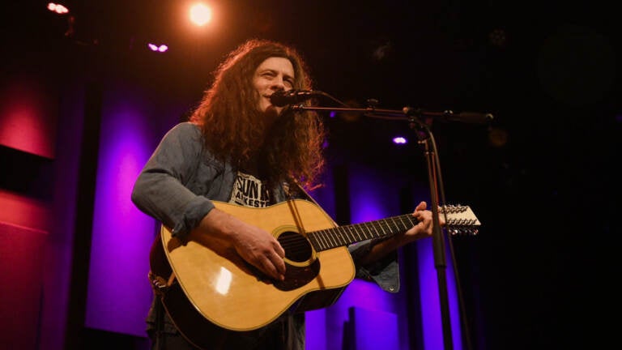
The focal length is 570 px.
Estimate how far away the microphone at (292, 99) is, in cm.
283.0
